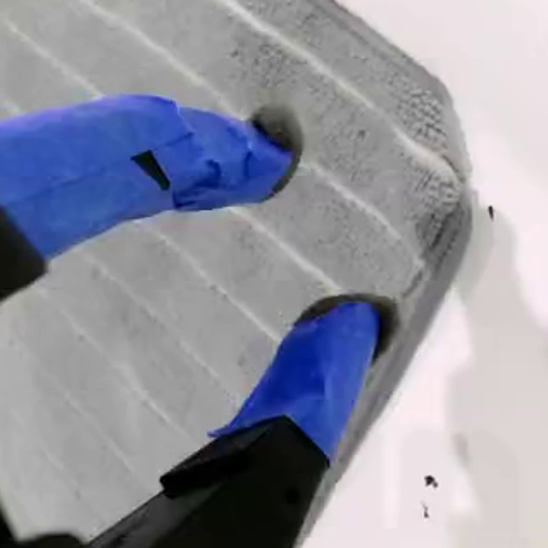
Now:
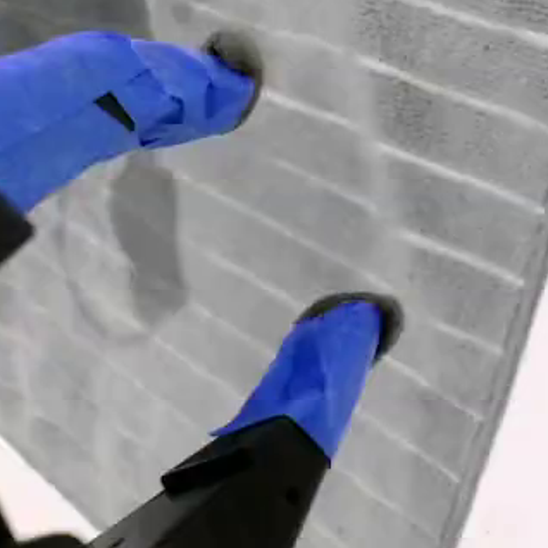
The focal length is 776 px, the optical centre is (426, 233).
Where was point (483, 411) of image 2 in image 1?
hidden
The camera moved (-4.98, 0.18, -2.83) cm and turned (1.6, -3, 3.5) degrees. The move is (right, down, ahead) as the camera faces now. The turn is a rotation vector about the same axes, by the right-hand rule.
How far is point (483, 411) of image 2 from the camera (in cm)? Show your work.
Match in image 1: hidden, so can't triangulate
Depth by eye ≈ 26.2 cm
